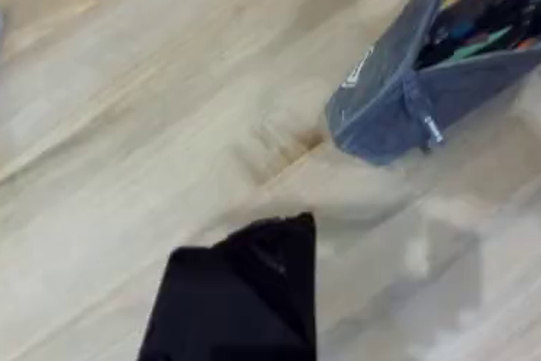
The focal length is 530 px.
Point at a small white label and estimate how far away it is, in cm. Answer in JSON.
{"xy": [351, 81], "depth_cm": 44.0}
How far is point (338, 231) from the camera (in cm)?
47.1
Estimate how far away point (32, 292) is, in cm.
46.0
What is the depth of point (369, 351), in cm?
46.0
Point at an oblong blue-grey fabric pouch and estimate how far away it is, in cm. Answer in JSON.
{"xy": [396, 103], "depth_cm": 40.7}
